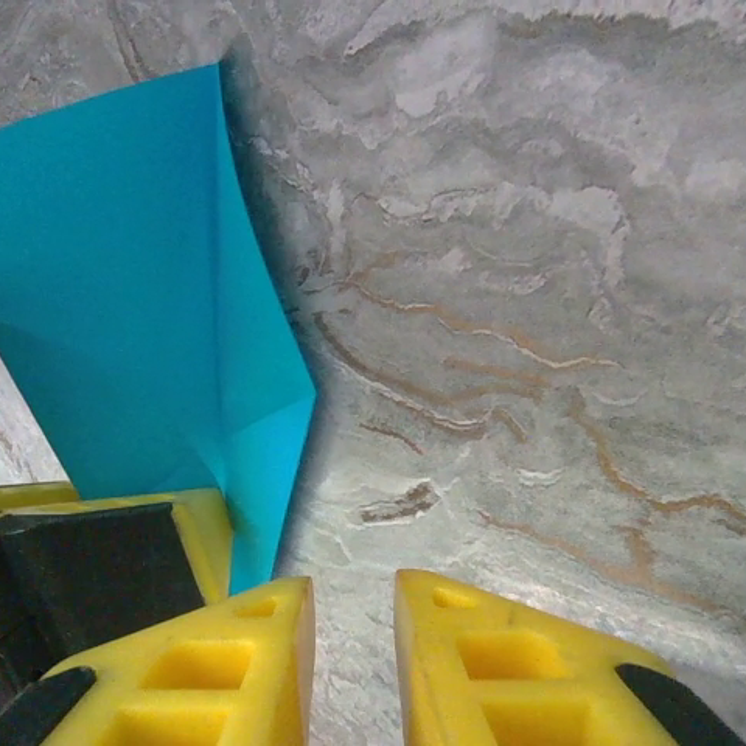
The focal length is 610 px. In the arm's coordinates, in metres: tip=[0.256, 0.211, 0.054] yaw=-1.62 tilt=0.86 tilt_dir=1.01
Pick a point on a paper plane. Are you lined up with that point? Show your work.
Paper plane: at (115, 297)
Where the gripper would land if lowered straight down: (496, 538)
Offset right in the picture ~ -0.097 m
Offset up in the picture ~ 0.053 m
Picture right, in the arm's axes = (cos(yaw), sin(yaw)) = (cos(-1.62), sin(-1.62)) = (-0.049, -0.999)
Picture up, in the arm's axes = (-sin(yaw), cos(yaw)) = (0.999, -0.049)
Move = offset right * picture right + offset up * picture up = -0.097 * (-0.049, -0.999) + 0.053 * (0.999, -0.049) = (0.058, 0.094) m
Goal = tip + move = (0.256, 0.211) + (0.058, 0.094) = (0.314, 0.305) m
Length of the move = sqrt(0.058**2 + 0.094**2) = 0.110 m
Lined up (within 0.02 m)? 0.110 >= 0.02, so no
